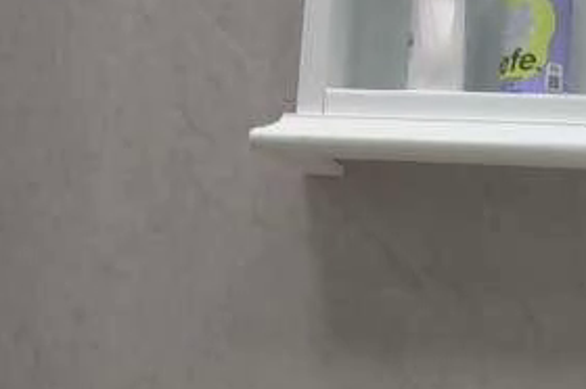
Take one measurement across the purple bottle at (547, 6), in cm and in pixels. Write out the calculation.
Real size ≈ 4.1 cm
Edge pixels: (504, 4), (571, 8)
Size in the image = √((571 − 504)² + (8 − 4)²) = 67 px
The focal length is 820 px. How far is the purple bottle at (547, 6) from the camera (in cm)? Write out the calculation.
Depth = focal length × real size / size in the image = 820 × 4.1 / 67 = 50.2 cm
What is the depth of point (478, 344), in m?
0.572
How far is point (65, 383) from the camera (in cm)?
64.1
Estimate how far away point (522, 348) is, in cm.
56.5
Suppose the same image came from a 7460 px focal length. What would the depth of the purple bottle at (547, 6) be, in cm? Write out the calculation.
Depth = focal length × real size / size in the image = 7460 × 4.1 / 67 = 456.5 cm
